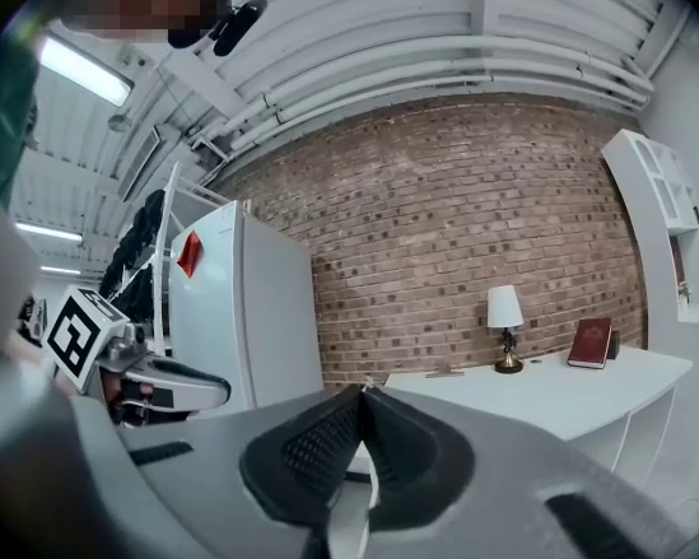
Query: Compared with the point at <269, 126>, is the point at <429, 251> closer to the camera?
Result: Yes.
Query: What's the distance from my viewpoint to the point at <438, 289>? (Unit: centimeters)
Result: 90.8 centimetres.
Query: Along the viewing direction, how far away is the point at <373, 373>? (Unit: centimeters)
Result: 96.9 centimetres.
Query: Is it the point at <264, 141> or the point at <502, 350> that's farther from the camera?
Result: The point at <264, 141>.
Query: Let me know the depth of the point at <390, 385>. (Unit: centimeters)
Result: 78.9 centimetres.
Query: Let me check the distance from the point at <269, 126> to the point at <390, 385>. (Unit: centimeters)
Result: 186.6 centimetres.
